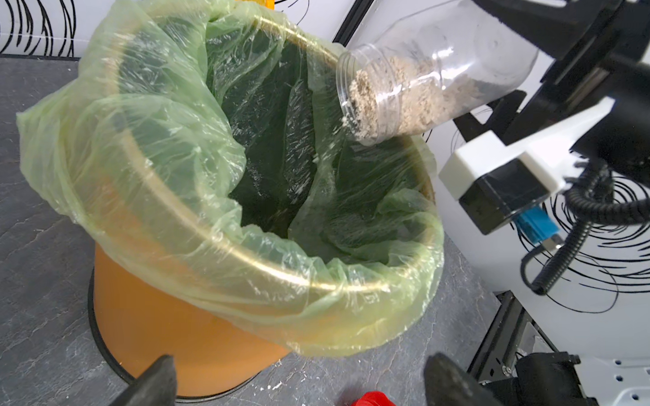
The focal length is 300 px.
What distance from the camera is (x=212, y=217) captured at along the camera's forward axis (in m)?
0.11

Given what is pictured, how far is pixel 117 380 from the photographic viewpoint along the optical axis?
0.28 meters

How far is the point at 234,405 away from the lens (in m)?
0.32

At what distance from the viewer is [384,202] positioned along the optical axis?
0.24 metres

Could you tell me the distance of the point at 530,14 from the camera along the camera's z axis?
7.06 inches

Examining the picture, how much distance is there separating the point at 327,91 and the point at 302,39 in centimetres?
4.7

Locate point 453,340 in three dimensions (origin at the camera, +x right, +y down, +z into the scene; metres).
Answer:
(0.222, 0.224, 0.558)

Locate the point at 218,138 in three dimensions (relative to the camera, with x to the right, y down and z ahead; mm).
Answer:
(-57, -32, 154)

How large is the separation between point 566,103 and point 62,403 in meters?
0.44

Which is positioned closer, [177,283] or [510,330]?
[177,283]

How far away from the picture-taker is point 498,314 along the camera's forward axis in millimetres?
678

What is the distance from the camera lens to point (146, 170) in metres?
0.11

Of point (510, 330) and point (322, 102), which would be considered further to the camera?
point (510, 330)

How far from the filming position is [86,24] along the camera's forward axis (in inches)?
17.41

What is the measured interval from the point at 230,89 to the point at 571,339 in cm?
83.1

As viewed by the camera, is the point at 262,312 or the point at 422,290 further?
the point at 422,290

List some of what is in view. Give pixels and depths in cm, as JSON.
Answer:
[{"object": "open jar", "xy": [439, 69], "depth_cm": 20.6}, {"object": "green bag", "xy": [133, 143], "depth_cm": 11.1}]

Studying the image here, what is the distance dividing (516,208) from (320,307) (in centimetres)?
11.7
